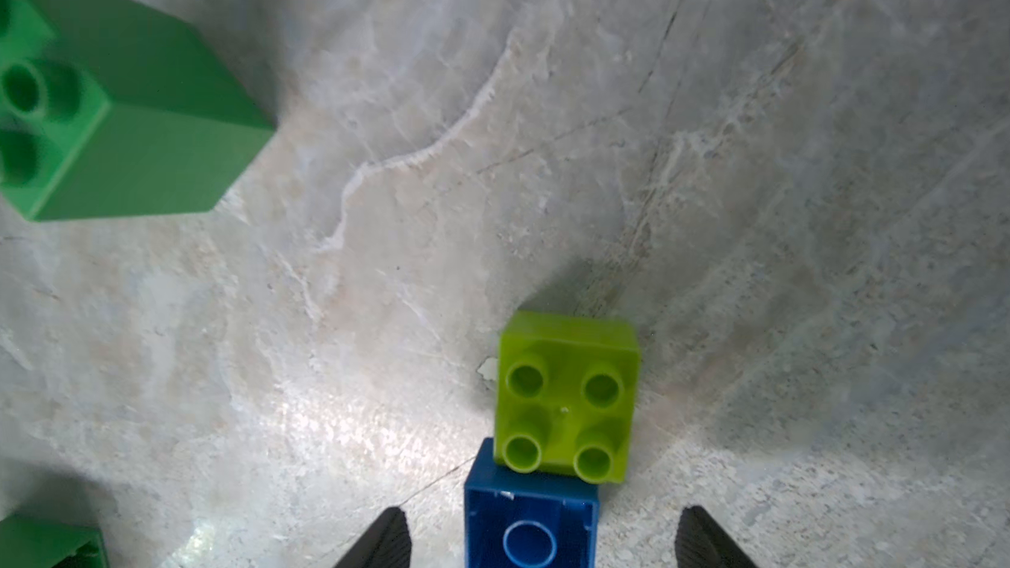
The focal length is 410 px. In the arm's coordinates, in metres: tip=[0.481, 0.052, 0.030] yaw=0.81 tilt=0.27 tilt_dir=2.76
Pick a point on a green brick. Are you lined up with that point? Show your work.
Green brick: pixel (569, 361)
Going straight down, the gripper lands at: (538, 514)
Gap right in the image ≈ 0.007 m
Gap up in the image ≈ 0.038 m
Image right, in the arm's axes = (cos(yaw), sin(yaw)) = (cos(0.81), sin(0.81)) = (0.689, 0.724)
Image up, in the arm's axes = (-sin(yaw), cos(yaw)) = (-0.724, 0.689)
Move = gap right * image right + gap up * image up = 0.007 * (0.689, 0.724) + 0.038 * (-0.724, 0.689) = (-0.023, 0.031) m
Goal = tip + move = (0.481, 0.052) + (-0.023, 0.031) = (0.458, 0.083) m
Distance to move = sqrt((-0.023)^2 + 0.031^2) = 0.039 m
Lined up (within 0.02 m)? 0.039 >= 0.02, so no
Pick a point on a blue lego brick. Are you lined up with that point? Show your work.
Blue lego brick: pixel (533, 515)
Going straight down, the gripper lands at: (538, 514)
Gap right in the image ≈ -0.001 m
Gap up in the image ≈ -0.001 m
Image right, in the arm's axes = (cos(yaw), sin(yaw)) = (cos(0.81), sin(0.81)) = (0.689, 0.724)
Image up, in the arm's axes = (-sin(yaw), cos(yaw)) = (-0.724, 0.689)
Move = gap right * image right + gap up * image up = -0.001 * (0.689, 0.724) + (-0.001) * (-0.724, 0.689) = (0.000, -0.001) m
Goal = tip + move = (0.481, 0.052) + (0.000, -0.001) = (0.481, 0.051) m
Distance to move = sqrt(0.000^2 + (-0.001)^2) = 0.001 m
Lined up (within 0.02 m)? 0.001 < 0.02, so yes
